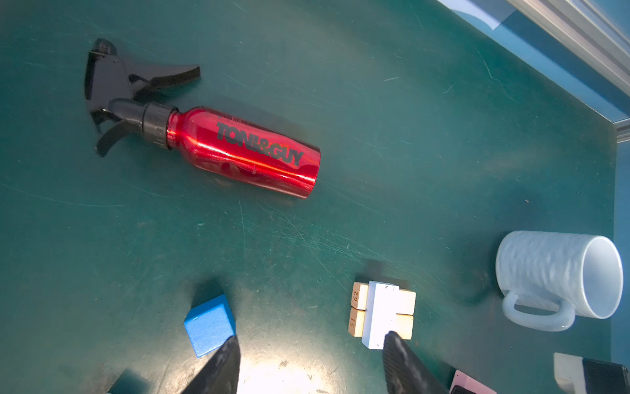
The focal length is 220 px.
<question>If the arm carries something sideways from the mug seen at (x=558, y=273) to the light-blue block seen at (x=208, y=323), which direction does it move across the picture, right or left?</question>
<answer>Left.</answer>
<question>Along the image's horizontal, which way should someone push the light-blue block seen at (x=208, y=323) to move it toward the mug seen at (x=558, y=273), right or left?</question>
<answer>Right.</answer>
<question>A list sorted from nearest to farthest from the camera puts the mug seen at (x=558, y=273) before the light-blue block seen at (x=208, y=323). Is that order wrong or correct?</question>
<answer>Wrong.</answer>
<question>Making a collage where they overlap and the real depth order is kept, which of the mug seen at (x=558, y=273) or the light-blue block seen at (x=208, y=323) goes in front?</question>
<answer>The light-blue block.</answer>
